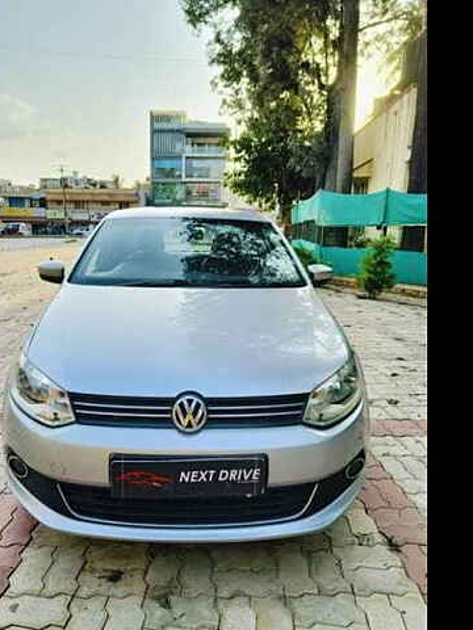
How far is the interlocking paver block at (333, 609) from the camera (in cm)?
180.8
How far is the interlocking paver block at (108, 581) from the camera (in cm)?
191.6
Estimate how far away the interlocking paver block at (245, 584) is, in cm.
192.1
